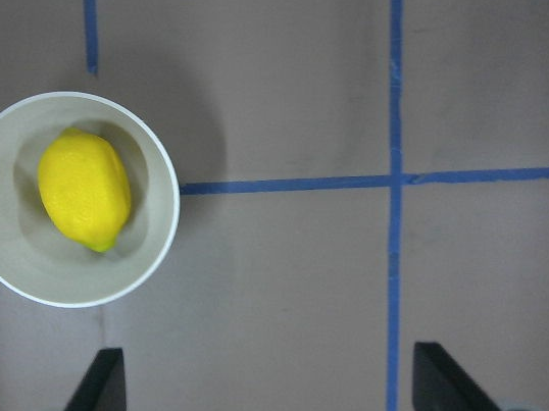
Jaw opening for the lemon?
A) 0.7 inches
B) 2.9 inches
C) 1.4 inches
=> B
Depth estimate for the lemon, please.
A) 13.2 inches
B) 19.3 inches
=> A
